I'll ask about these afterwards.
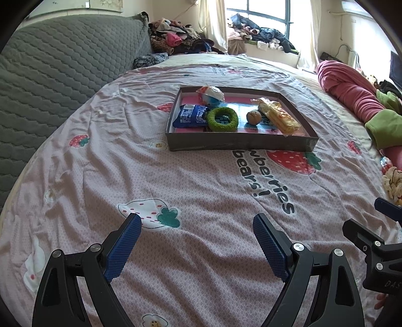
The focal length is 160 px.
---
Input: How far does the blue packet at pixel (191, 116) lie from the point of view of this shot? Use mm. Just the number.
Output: 297
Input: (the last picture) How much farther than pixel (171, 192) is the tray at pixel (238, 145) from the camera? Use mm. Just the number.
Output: 59
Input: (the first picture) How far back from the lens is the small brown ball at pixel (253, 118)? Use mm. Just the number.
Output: 294
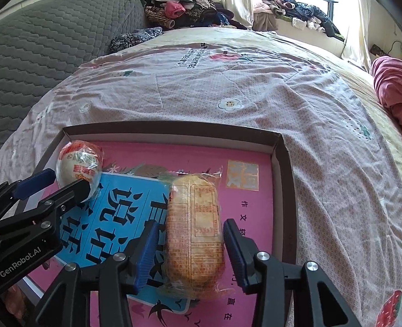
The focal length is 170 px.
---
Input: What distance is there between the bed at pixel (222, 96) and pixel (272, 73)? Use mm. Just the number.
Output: 157
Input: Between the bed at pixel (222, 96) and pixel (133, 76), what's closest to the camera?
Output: bed at pixel (222, 96)
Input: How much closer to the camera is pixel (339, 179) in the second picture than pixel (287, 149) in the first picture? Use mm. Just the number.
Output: 113
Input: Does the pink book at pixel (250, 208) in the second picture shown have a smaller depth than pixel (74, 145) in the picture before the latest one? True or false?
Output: True
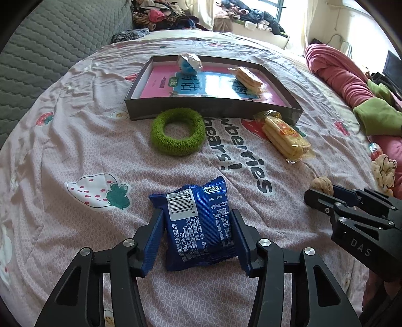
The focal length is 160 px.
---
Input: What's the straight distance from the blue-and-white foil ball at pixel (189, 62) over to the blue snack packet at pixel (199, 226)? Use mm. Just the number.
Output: 304
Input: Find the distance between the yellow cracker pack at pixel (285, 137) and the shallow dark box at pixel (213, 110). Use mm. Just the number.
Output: 112
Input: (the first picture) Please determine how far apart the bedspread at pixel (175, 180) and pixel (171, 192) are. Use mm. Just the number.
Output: 21
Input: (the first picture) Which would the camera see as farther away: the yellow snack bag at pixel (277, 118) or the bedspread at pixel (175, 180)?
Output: yellow snack bag
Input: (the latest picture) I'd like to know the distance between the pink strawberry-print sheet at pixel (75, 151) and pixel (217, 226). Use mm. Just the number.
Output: 204
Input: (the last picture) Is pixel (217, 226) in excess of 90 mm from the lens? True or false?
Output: True
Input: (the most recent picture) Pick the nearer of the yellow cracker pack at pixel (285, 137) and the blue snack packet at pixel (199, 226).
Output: blue snack packet
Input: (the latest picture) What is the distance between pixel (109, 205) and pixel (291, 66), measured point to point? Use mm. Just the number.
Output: 808
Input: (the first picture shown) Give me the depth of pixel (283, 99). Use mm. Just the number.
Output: 379
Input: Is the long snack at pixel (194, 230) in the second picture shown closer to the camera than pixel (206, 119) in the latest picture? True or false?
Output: True
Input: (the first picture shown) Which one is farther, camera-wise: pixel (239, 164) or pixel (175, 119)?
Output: pixel (175, 119)
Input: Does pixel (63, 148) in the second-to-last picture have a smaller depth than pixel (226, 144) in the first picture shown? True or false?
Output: True
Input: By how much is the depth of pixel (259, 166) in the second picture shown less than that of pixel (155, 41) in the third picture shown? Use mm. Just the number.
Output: 345
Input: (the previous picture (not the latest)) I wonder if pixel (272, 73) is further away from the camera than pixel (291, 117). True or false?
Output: True
